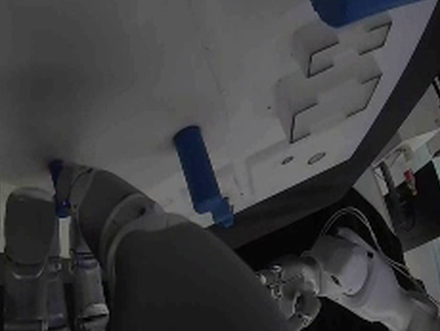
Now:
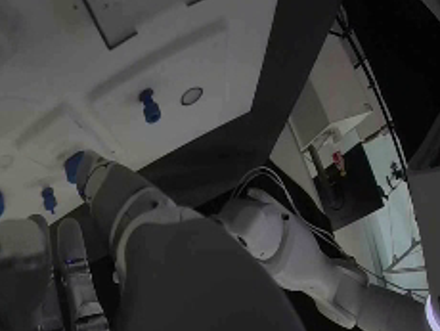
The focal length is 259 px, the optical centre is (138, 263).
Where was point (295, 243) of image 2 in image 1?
[377, 279]
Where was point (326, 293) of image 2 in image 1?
[400, 324]
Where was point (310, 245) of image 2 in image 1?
[390, 280]
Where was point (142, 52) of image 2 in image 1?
[297, 134]
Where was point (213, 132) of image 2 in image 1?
[317, 176]
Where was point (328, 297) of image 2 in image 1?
[401, 328]
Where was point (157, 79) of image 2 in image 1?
[299, 149]
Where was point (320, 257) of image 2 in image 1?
[397, 290]
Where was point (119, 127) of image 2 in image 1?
[257, 179]
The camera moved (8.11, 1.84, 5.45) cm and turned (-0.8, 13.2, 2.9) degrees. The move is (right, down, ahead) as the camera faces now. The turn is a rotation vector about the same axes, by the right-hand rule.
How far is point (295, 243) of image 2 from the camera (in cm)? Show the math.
In image 1: (377, 279)
Lens distortion: too large to triangulate
Depth by eye ≈ 41.6 cm
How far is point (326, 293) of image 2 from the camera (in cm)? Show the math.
In image 1: (400, 324)
Lens distortion: too large to triangulate
Depth by eye ≈ 45.6 cm
